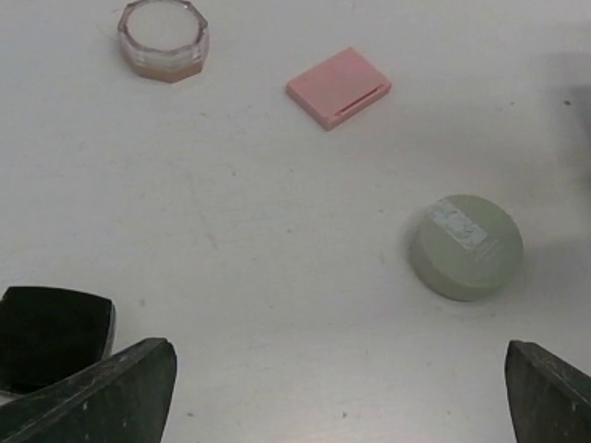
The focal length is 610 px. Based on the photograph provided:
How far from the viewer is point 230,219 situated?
44.3 cm

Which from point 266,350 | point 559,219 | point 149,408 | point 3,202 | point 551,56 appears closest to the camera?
point 149,408

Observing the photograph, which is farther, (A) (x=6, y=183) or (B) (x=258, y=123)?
(B) (x=258, y=123)

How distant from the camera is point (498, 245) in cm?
42.0

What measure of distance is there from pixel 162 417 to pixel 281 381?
245mm

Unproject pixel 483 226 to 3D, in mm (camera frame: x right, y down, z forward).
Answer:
(134, 4, 427)

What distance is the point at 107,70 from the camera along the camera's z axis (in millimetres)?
506

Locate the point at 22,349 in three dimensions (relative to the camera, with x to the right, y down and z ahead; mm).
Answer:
(-156, 74, 360)

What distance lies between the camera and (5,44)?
1.669 feet

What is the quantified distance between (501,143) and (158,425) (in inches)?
17.24

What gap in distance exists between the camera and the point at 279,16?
0.561 meters

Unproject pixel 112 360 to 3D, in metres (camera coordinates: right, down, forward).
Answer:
(-0.038, 0.029, 0.128)

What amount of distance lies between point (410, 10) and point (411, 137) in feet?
0.506

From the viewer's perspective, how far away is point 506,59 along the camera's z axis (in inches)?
22.26

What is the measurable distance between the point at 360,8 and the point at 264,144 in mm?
187

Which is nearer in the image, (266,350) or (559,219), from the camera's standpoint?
(266,350)

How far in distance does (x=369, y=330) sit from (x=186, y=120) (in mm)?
216

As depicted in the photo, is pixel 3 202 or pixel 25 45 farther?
pixel 25 45

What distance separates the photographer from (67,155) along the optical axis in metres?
0.459

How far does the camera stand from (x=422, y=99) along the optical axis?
20.69 inches

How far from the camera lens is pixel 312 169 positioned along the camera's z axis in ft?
1.555

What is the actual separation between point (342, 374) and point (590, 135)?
12.67 inches

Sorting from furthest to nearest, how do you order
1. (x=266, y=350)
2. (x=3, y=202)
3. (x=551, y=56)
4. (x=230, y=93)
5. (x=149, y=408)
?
(x=551, y=56) → (x=230, y=93) → (x=3, y=202) → (x=266, y=350) → (x=149, y=408)
